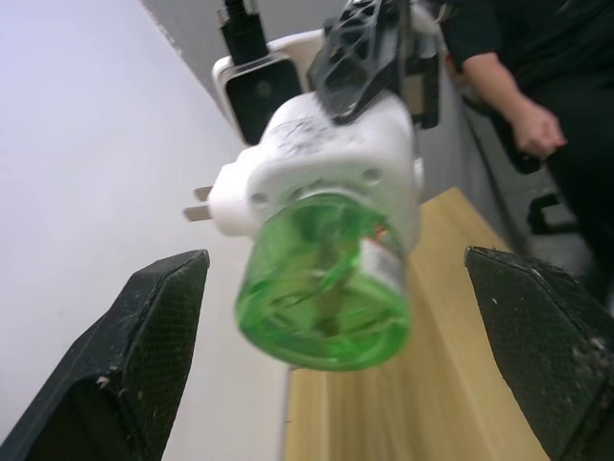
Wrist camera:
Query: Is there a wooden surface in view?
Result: Yes, there is a light wooden surface in view.
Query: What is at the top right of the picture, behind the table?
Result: It is a person in dark clothes, with one arm and hand showing.
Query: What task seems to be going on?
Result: Handling a plug-in device with a gripper
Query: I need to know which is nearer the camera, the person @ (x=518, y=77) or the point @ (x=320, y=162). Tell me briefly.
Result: Going with the point @ (x=320, y=162).
